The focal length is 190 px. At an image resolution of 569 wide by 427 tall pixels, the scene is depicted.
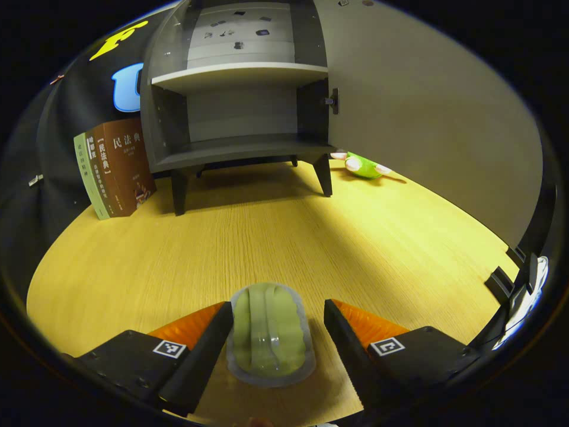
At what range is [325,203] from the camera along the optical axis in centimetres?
39.5

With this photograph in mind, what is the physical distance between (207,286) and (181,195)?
236 mm

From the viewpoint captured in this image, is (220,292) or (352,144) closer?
(220,292)

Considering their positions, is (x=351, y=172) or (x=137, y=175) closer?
(x=137, y=175)

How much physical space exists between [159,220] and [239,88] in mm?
478

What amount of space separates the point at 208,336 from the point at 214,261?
0.581 ft

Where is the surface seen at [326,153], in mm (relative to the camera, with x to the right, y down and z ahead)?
(85, -135, 355)

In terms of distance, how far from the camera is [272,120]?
1.775ft

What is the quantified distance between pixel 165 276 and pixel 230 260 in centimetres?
10.4

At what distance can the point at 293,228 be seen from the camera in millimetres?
321

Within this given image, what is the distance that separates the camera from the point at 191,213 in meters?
0.368

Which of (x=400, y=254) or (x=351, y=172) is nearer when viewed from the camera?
(x=400, y=254)

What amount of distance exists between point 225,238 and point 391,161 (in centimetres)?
27.9

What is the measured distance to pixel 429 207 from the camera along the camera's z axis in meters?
0.385

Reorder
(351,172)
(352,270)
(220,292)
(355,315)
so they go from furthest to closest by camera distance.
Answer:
(351,172), (352,270), (220,292), (355,315)

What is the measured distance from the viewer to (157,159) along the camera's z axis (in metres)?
0.286

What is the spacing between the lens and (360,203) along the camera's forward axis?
398 millimetres

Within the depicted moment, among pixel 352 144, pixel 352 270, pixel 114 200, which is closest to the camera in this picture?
pixel 352 270

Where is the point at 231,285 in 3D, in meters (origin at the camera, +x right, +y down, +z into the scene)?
(-0.066, 0.103, 0.217)

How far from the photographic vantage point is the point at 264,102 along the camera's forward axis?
0.500 meters

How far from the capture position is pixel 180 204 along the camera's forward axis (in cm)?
35.6

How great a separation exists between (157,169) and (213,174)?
0.305m

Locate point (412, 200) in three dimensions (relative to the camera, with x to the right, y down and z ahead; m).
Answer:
(0.334, -0.039, 0.413)
